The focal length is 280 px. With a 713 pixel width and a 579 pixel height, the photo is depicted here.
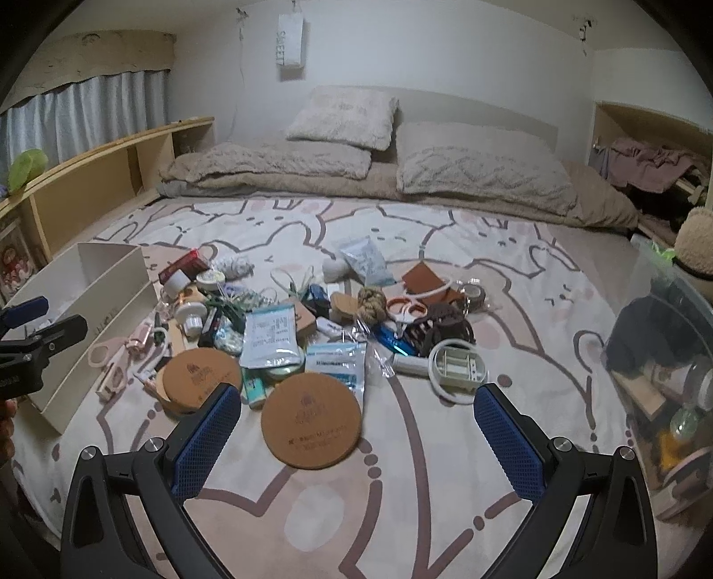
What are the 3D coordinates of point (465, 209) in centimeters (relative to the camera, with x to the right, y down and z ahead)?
(32.7, -30.4, 76.5)

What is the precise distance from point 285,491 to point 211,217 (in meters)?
0.74

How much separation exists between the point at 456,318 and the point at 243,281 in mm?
347

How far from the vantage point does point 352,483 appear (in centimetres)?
20.8

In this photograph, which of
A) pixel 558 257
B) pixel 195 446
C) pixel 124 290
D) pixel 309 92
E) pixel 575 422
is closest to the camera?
pixel 195 446

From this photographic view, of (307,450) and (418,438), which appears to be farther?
(418,438)

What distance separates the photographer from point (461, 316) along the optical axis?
332 millimetres

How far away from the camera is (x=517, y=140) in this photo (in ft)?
2.60

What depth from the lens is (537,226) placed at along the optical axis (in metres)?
0.67

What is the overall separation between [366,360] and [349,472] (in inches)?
5.28

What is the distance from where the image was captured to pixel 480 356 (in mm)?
305

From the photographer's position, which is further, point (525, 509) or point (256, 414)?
point (256, 414)

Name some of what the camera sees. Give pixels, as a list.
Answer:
- white open box (112, 285)
- plush toy (695, 239)
- clear bin (659, 356)

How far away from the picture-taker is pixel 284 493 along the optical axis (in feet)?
0.64

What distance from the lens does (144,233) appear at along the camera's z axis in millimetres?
614

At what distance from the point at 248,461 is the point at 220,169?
36.50 inches

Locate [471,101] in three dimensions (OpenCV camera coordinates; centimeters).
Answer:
(49.5, -90.9, 88.8)

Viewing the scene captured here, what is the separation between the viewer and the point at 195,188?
816mm
